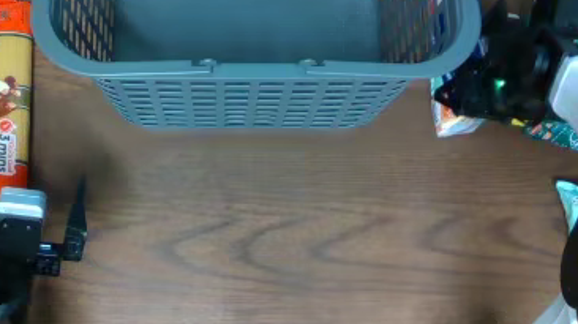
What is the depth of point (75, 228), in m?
0.711
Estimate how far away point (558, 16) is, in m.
0.739
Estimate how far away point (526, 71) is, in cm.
71.3
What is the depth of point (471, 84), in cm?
84.0
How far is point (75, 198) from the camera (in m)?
0.742
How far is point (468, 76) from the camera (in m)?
0.839
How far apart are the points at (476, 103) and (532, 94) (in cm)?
8.8
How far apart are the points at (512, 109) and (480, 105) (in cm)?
3.9
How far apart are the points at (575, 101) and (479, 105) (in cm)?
21.2
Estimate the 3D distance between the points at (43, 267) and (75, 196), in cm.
7.7
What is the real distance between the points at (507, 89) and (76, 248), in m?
0.497
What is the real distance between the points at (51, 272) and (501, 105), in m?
0.528
